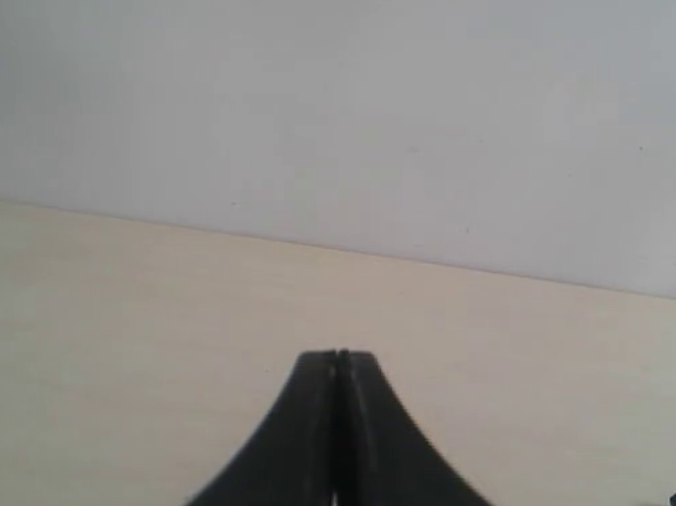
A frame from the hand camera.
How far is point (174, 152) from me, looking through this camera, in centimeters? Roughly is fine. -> Maybe 66 cm.
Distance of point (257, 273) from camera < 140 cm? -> yes
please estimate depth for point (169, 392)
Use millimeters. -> It's roughly 454 mm from the lens.
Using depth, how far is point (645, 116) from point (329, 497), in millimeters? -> Roughly 660 mm.
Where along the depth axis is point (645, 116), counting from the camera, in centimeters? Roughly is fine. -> 64 cm or so.
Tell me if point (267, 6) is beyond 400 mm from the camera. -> yes
